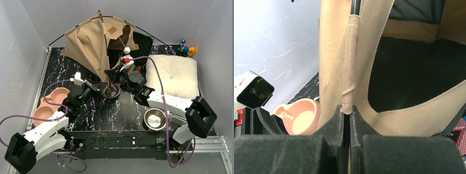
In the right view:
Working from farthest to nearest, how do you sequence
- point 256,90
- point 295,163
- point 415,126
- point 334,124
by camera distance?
point 256,90
point 415,126
point 334,124
point 295,163

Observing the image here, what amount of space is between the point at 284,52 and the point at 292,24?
11.0 cm

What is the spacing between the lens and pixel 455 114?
0.166 meters

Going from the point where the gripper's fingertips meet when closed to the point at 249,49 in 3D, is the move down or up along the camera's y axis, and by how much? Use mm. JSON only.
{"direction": "up", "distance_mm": 150}

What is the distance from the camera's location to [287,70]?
64.3 cm

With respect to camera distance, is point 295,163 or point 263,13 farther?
point 263,13

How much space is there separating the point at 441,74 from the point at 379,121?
34.7 cm

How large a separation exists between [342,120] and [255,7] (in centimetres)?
57.3

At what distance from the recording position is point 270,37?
1.843 feet

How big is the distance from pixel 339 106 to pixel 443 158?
9.7 cm

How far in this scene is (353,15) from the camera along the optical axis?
10.5cm

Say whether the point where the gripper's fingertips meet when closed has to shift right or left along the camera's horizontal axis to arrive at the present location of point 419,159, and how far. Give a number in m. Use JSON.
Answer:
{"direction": "right", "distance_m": 0.016}

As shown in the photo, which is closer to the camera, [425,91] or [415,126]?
[415,126]

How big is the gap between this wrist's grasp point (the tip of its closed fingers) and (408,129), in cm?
6.9

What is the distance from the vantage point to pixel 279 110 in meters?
0.537

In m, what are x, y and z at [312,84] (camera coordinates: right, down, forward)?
(-0.152, -0.008, 0.643)

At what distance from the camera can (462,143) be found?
11.74 inches

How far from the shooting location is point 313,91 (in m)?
0.614

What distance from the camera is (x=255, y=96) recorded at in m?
0.212

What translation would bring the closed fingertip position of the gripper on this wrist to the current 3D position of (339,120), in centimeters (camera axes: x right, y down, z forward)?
(-0.5, 0.1, -4.6)

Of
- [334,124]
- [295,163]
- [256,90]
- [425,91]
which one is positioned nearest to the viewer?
[295,163]

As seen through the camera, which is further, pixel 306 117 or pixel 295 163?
pixel 306 117

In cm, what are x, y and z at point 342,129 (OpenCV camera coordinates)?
(-0.4, 2.4, 9.0)

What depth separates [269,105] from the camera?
0.634 metres

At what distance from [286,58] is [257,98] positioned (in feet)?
1.465

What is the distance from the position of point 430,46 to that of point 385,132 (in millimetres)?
463

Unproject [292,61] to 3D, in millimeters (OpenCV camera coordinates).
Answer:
(-237, -107, 646)
